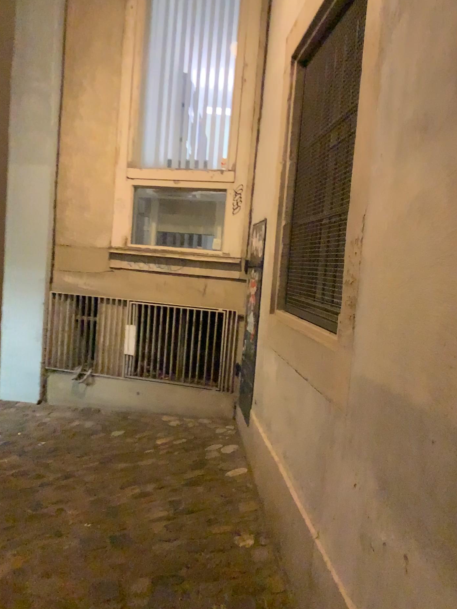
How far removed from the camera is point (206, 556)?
2076 mm

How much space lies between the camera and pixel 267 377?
258 cm

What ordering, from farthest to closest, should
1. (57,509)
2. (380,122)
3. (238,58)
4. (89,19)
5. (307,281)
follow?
(89,19) > (238,58) > (57,509) > (307,281) > (380,122)

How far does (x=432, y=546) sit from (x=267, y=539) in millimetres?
1349

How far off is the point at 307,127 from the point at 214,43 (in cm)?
216

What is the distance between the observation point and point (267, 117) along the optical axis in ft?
9.80

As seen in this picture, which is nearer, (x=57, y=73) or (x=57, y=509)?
(x=57, y=509)

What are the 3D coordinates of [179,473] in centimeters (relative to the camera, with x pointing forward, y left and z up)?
(283, 27, -92)

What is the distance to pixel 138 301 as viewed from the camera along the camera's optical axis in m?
3.90

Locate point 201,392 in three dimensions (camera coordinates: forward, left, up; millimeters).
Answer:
(3853, 198, -652)

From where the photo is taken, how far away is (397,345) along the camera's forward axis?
1152 mm

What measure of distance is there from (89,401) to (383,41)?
11.1 ft

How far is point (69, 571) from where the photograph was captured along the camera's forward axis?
6.37ft

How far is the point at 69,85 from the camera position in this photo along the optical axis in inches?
155

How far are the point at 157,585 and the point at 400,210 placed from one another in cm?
158

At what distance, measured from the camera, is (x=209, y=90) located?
161 inches

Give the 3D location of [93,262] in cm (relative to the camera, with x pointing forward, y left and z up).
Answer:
(398, 104, 33)

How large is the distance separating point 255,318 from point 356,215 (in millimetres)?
1786

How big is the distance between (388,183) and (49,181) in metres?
3.38

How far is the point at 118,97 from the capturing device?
383 cm

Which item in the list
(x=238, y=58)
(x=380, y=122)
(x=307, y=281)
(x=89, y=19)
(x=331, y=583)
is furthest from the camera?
(x=89, y=19)

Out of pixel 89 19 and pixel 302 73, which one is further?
pixel 89 19

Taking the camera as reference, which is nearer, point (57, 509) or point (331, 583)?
point (331, 583)
